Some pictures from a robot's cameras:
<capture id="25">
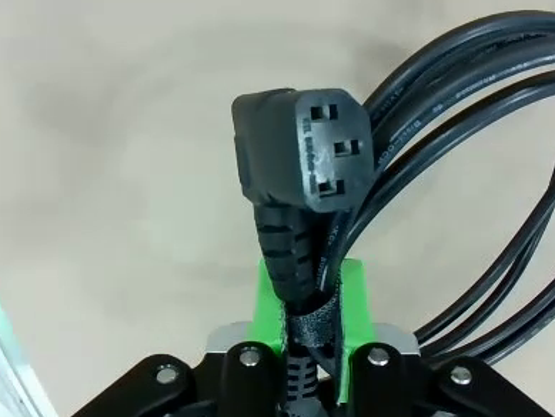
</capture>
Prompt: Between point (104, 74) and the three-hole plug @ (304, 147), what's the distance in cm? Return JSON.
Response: {"result_cm": 17.1}

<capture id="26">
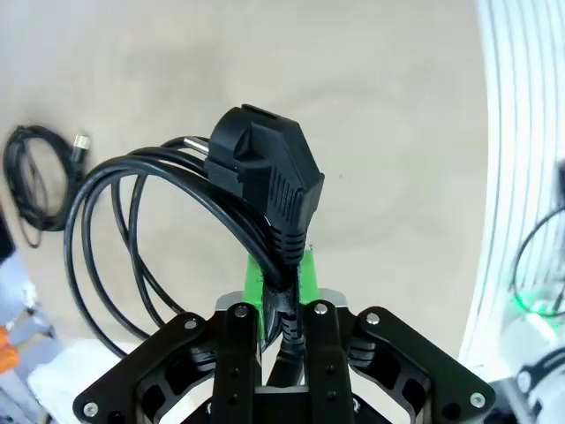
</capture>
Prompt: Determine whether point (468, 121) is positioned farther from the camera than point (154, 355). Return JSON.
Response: {"result": true}

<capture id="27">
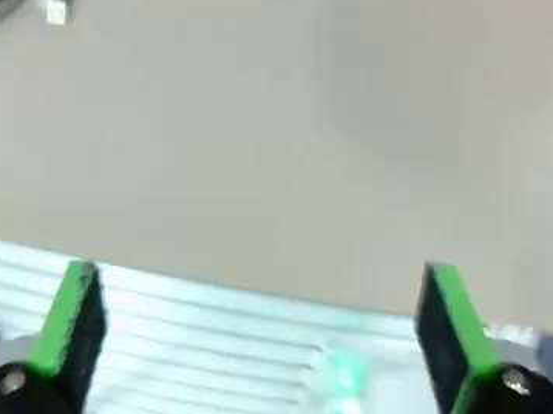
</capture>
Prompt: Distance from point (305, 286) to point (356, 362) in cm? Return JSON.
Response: {"result_cm": 24.9}

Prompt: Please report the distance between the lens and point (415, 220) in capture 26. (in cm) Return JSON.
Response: {"result_cm": 28.0}

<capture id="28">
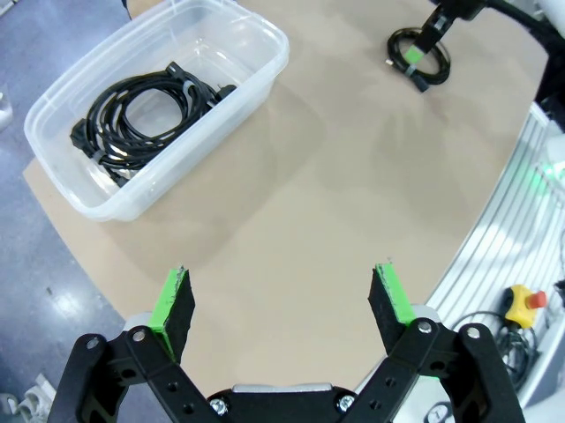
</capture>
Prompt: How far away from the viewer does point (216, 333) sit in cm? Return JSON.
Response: {"result_cm": 38.6}

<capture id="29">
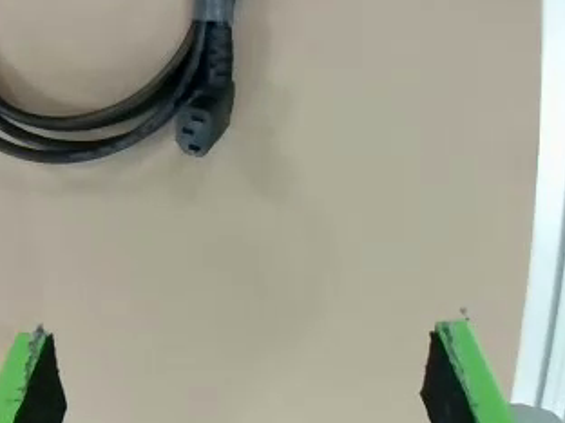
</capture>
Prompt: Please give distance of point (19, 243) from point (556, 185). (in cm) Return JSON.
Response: {"result_cm": 37.0}

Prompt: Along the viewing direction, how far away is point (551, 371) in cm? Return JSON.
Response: {"result_cm": 49.6}

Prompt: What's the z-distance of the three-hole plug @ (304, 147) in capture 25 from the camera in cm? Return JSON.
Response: {"result_cm": 9.4}

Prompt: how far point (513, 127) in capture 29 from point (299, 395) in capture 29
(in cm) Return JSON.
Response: {"result_cm": 18.2}

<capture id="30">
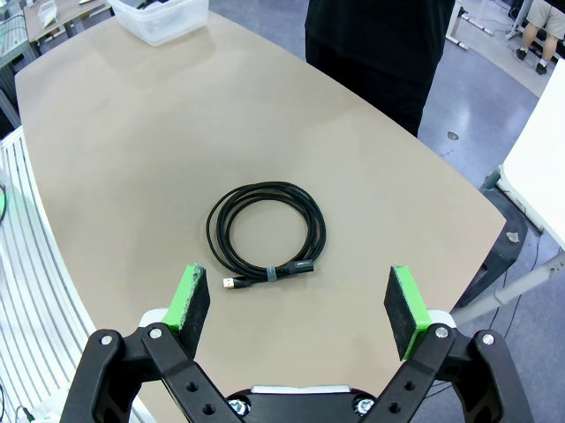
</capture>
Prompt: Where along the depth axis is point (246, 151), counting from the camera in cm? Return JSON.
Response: {"result_cm": 50.8}

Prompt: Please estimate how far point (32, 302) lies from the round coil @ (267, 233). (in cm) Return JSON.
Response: {"result_cm": 52.9}

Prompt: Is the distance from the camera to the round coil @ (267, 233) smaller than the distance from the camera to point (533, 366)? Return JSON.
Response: {"result": true}

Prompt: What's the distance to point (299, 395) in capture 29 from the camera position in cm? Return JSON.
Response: {"result_cm": 35.2}

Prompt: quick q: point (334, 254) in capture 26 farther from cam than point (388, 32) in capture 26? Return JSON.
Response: {"result": true}

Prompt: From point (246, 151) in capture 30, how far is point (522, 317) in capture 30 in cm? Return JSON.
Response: {"result_cm": 159.6}

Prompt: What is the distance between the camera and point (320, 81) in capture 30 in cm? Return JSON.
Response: {"result_cm": 60.6}

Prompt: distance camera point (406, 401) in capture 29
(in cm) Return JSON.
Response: {"result_cm": 34.8}

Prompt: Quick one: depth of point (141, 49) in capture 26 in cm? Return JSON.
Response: {"result_cm": 24.6}

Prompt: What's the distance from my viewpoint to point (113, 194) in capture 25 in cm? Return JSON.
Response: {"result_cm": 26.2}

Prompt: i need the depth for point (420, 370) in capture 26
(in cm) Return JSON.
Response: {"result_cm": 8.1}

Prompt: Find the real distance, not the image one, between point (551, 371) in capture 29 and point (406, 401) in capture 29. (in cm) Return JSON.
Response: {"result_cm": 21.3}

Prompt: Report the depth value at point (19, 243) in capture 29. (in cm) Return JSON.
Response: {"result_cm": 34.4}

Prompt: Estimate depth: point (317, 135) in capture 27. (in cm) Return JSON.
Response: {"result_cm": 31.7}

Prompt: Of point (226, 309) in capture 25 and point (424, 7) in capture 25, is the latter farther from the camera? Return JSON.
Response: {"result": false}

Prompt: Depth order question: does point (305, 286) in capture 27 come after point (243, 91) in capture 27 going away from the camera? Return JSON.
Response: {"result": true}

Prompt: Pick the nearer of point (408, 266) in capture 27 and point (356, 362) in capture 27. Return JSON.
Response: {"result": "point (408, 266) in capture 27"}

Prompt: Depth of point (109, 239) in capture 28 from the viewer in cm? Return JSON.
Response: {"result_cm": 39.9}

